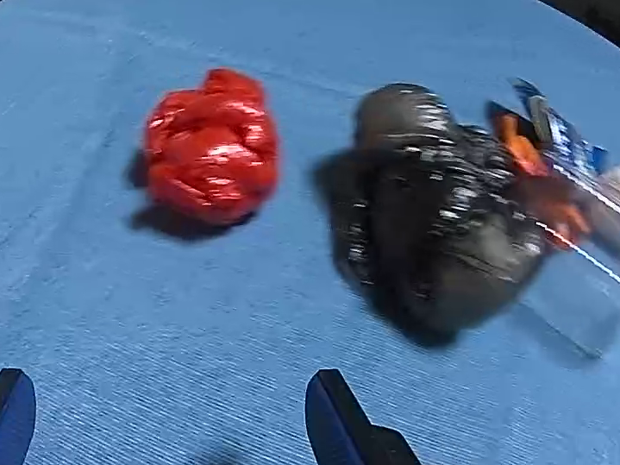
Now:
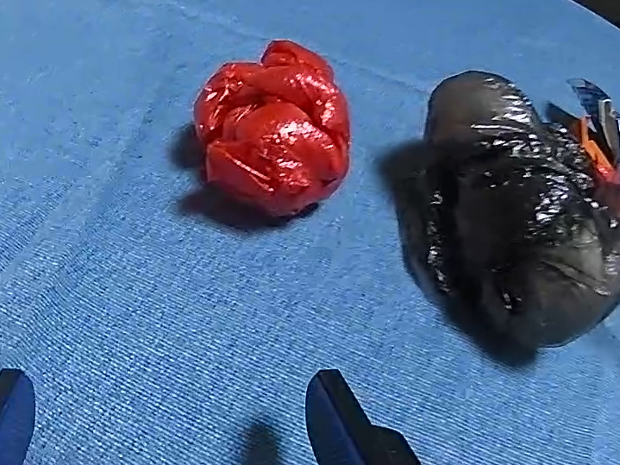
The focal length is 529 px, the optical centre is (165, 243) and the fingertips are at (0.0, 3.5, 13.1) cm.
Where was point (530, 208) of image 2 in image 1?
[438, 207]
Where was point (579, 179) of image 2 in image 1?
[496, 177]
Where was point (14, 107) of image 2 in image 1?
out of view
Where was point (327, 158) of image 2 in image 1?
[256, 173]
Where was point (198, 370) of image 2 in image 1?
[148, 359]
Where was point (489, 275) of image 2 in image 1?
[404, 268]
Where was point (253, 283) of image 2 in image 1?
[196, 284]
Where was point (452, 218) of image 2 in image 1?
[370, 219]
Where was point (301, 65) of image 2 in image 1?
[234, 91]
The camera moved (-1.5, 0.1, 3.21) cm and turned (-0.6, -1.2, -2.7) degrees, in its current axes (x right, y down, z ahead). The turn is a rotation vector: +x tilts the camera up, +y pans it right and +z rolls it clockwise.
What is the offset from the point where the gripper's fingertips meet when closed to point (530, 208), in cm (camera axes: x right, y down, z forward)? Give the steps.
In image 1: (438, 207)
Lens distortion: too large to triangulate
Estimated depth ≈ 14.7 cm
Right of the camera ≈ 12.3 cm
Down from the camera ≈ -1.2 cm
From the fingertips = (right, down, depth) - fingertips = (12.3, -1.2, 14.7) - (0.0, 3.5, 13.1) = (12.3, -4.7, 1.6) cm
Between the fingers? no
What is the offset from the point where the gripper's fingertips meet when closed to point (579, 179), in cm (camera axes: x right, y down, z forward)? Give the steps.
In image 1: (496, 177)
Lens distortion: too large to triangulate
Estimated depth ≈ 14.8 cm
Right of the camera ≈ 15.1 cm
Down from the camera ≈ -2.3 cm
From the fingertips = (right, down, depth) - fingertips = (15.1, -2.3, 14.8) - (0.0, 3.5, 13.1) = (15.1, -5.8, 1.7) cm
Between the fingers? no
